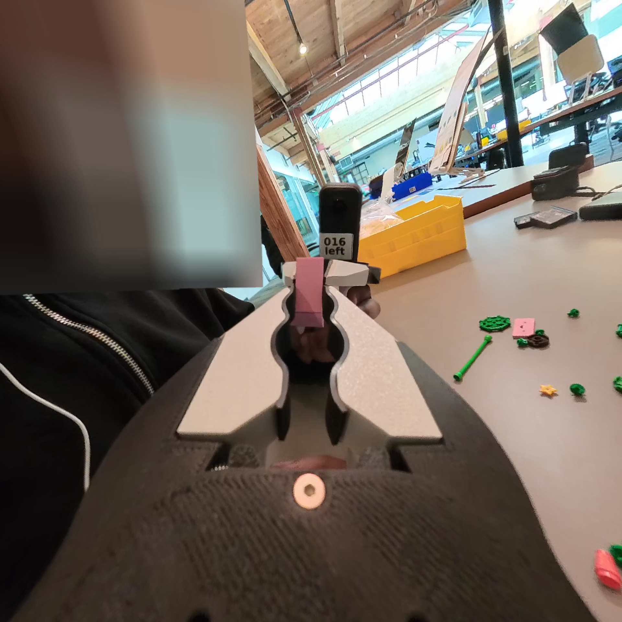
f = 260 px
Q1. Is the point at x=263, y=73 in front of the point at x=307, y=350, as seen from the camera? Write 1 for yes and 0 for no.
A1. 0

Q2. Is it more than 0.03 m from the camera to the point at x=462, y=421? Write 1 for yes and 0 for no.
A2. 1

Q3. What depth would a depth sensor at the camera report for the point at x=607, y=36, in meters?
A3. 3.77 m.

